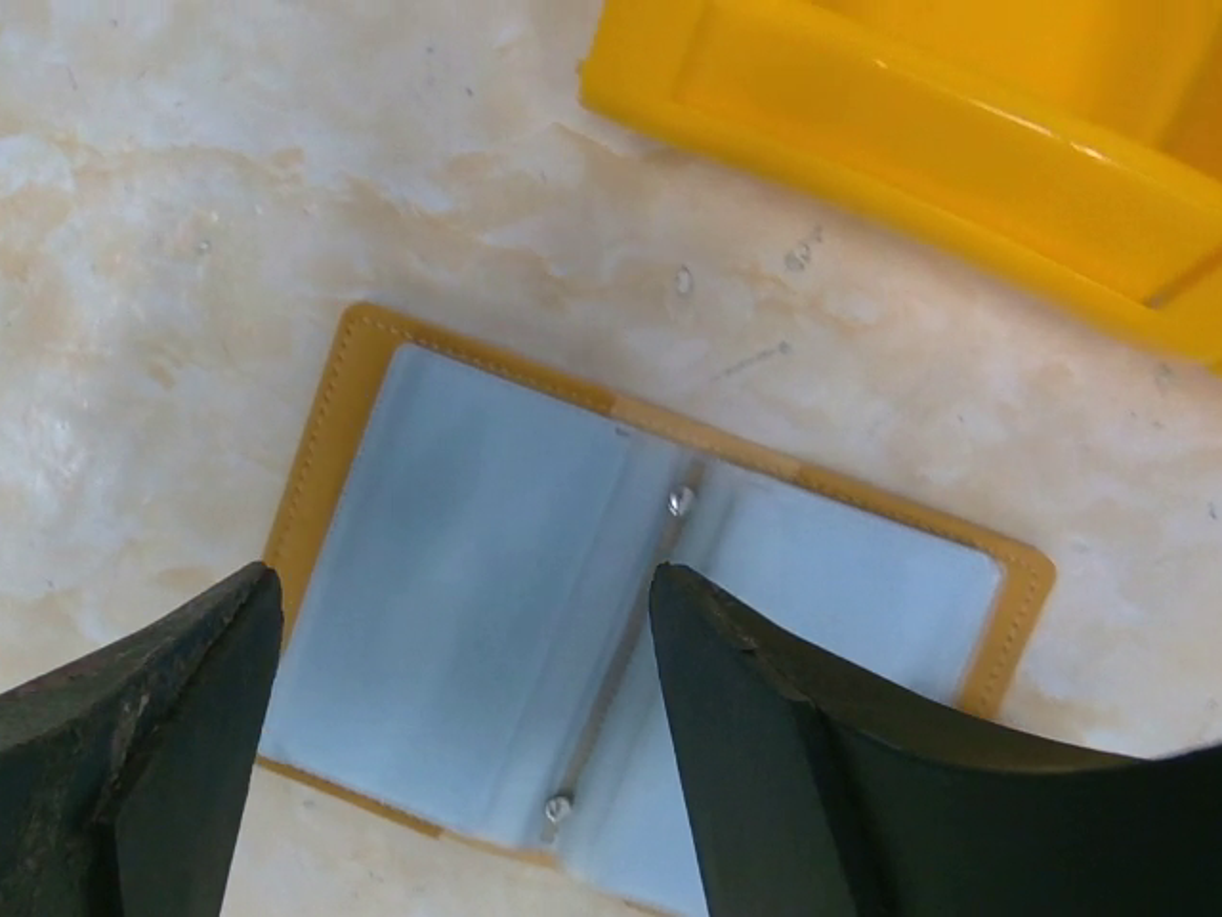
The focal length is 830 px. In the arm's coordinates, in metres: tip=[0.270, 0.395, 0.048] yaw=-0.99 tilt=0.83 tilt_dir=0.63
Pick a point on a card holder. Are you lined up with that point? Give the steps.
Card holder: at (499, 488)
Spot straight below the gripper: (479, 553)
Offset right in the image ~ 0.004 m
Offset up in the image ~ 0.015 m
Image right, in the arm's axes = (cos(yaw), sin(yaw)) = (cos(-0.99), sin(-0.99)) = (0.549, -0.836)
Image up, in the arm's axes = (-sin(yaw), cos(yaw)) = (0.836, 0.549)
Move = offset right * image right + offset up * image up = 0.004 * (0.549, -0.836) + 0.015 * (0.836, 0.549) = (0.015, 0.005) m
Goal = tip + move = (0.270, 0.395) + (0.015, 0.005) = (0.285, 0.400) m
Distance to move = sqrt(0.015**2 + 0.005**2) = 0.016 m
Lined up (within 0.02 m)? 0.016 < 0.02, so yes
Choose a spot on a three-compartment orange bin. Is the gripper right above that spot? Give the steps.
Three-compartment orange bin: at (1060, 132)
Spot straight below the gripper: (479, 553)
Offset right in the image ~ 0.090 m
Offset up in the image ~ 0.072 m
Image right, in the arm's axes = (cos(yaw), sin(yaw)) = (cos(-0.99), sin(-0.99)) = (0.549, -0.836)
Image up, in the arm's axes = (-sin(yaw), cos(yaw)) = (0.836, 0.549)
Move = offset right * image right + offset up * image up = 0.090 * (0.549, -0.836) + 0.072 * (0.836, 0.549) = (0.110, -0.036) m
Goal = tip + move = (0.270, 0.395) + (0.110, -0.036) = (0.380, 0.359) m
Distance to move = sqrt(0.110**2 + (-0.036)**2) = 0.116 m
Lined up (within 0.02 m)? 0.116 >= 0.02, so no
